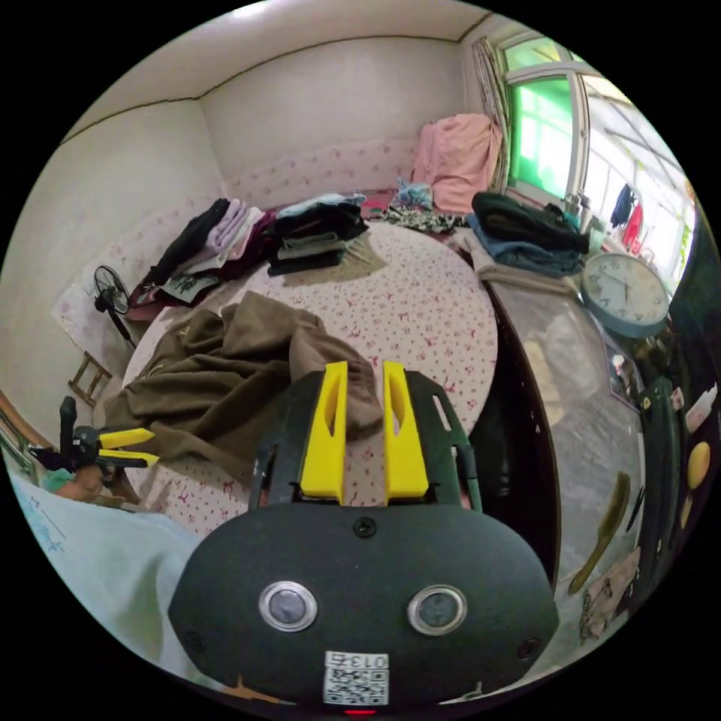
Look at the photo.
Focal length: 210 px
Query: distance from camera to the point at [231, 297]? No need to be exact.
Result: 25 inches.
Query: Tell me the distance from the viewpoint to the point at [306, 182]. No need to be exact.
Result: 78 inches.
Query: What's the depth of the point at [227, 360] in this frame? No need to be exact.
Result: 15 inches.
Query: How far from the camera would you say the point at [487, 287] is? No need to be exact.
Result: 19 inches.
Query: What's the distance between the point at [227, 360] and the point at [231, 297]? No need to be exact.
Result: 15 inches.
